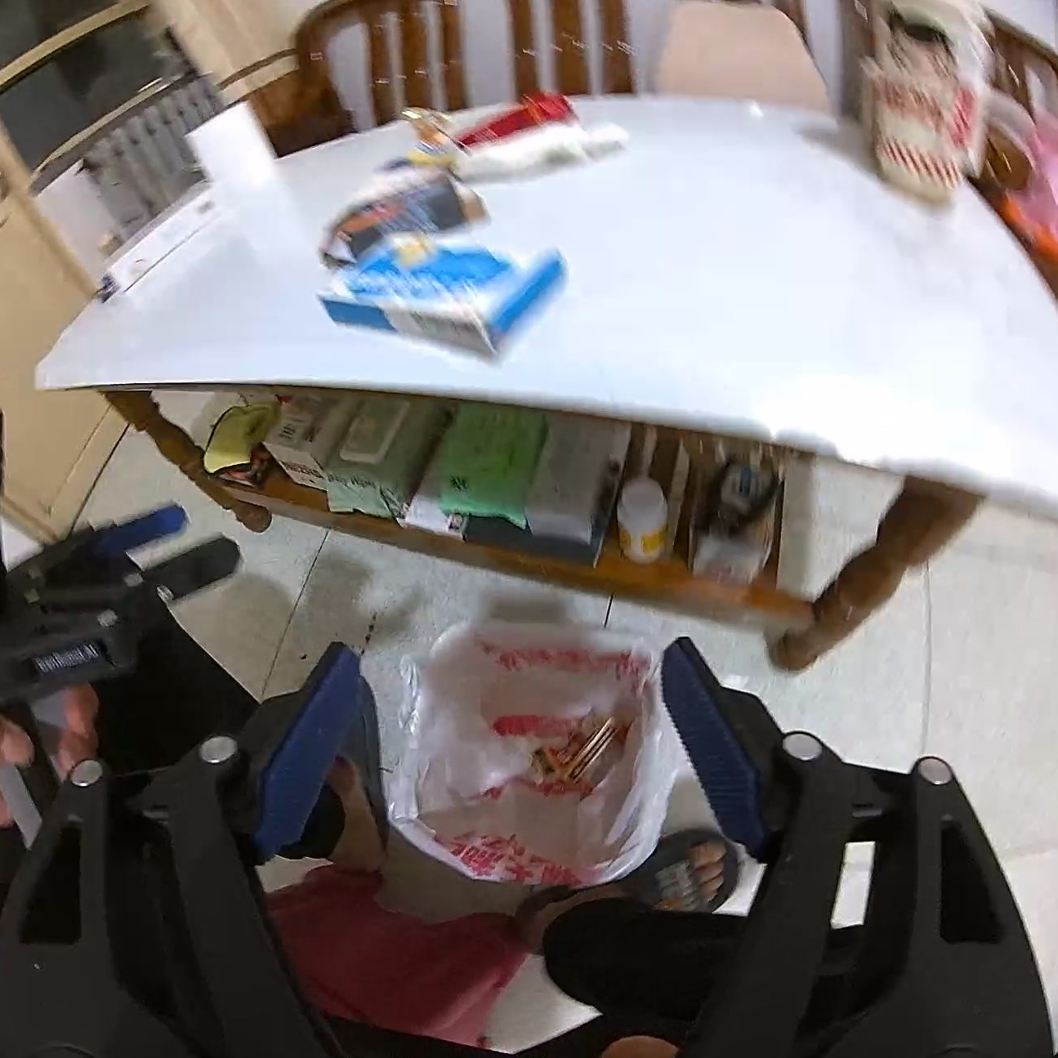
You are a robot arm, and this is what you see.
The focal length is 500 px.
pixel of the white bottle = (642, 520)
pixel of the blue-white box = (446, 295)
